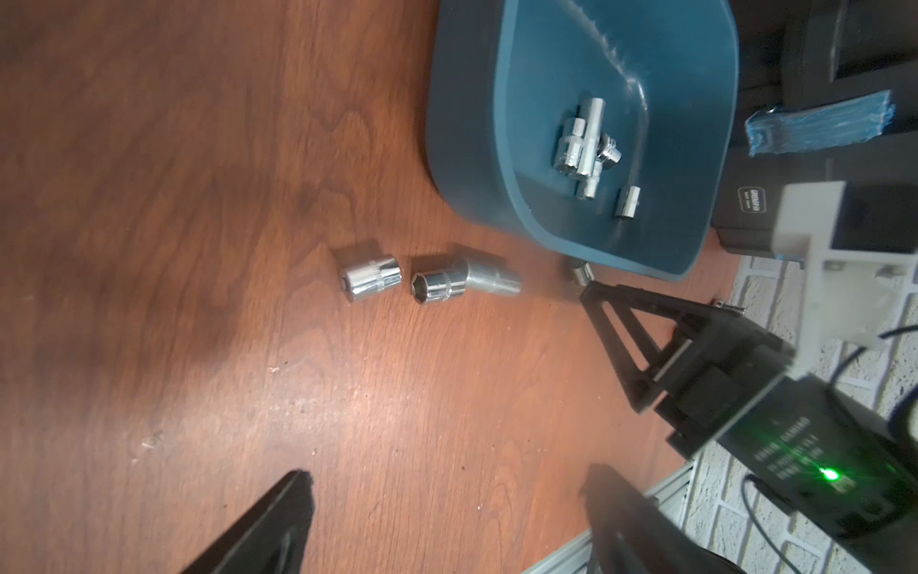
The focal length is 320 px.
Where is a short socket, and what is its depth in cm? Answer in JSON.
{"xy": [368, 278], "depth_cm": 14.6}
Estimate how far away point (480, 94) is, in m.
0.114
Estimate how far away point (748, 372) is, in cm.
16.9
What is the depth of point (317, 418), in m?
0.158
